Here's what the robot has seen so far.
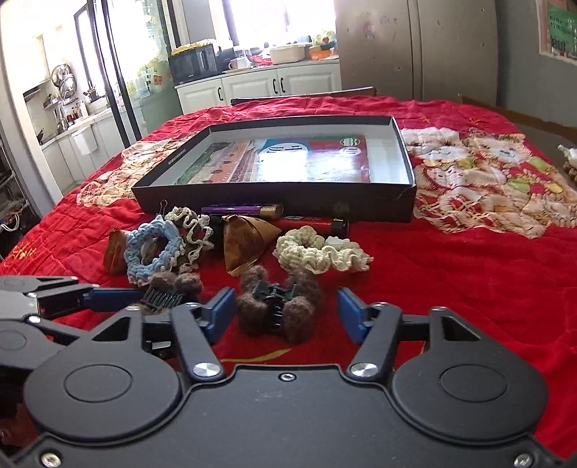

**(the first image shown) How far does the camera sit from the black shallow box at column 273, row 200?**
Looks like 0.250 metres.

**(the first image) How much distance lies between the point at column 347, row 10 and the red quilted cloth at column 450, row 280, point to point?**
Around 1.421 metres.

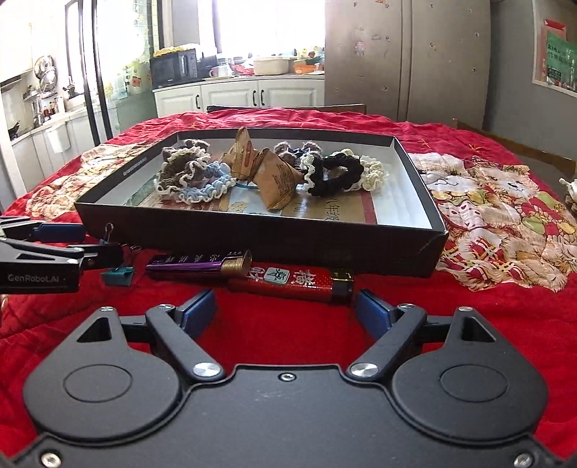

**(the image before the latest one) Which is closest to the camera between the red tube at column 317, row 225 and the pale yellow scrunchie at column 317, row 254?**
The pale yellow scrunchie, I think.

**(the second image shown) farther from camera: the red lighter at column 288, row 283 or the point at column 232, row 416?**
Farther: the red lighter at column 288, row 283

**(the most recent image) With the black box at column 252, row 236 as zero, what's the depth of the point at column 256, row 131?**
The point at column 256, row 131 is farther by 0.177 metres.

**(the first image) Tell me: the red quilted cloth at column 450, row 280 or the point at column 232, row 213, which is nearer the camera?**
The red quilted cloth at column 450, row 280, I think.

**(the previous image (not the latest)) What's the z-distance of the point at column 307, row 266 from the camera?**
I'd estimate 0.174 metres.

